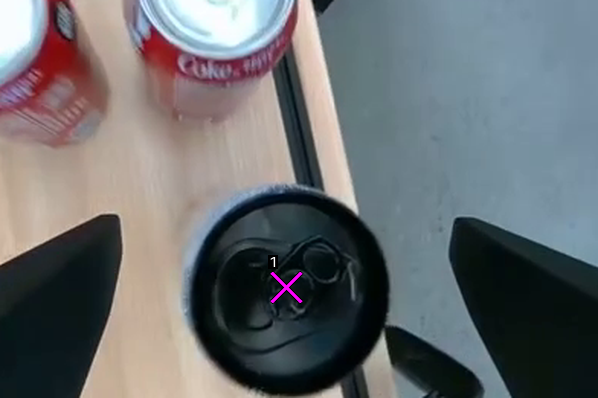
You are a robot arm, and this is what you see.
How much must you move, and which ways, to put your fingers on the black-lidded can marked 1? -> 0 mm left, 17 mm down and 5 mm forward
